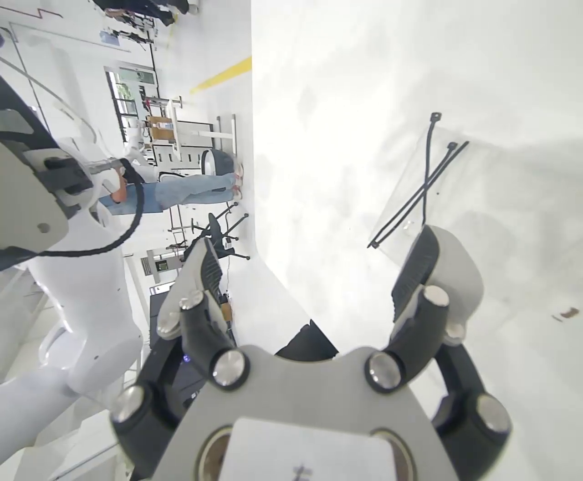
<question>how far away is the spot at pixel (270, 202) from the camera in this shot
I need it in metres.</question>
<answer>About 0.406 metres from the camera.</answer>
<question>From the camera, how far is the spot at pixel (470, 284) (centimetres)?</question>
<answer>Its depth is about 7.2 centimetres.</answer>
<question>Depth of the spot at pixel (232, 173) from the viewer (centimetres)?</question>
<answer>Close to 262.2 centimetres.</answer>
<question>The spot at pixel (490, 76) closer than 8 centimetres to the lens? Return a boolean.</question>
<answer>false</answer>
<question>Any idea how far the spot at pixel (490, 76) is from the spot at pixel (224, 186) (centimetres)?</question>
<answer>It comes to 270.3 centimetres.</answer>
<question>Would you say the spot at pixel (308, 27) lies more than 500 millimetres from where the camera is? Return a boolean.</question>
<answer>false</answer>
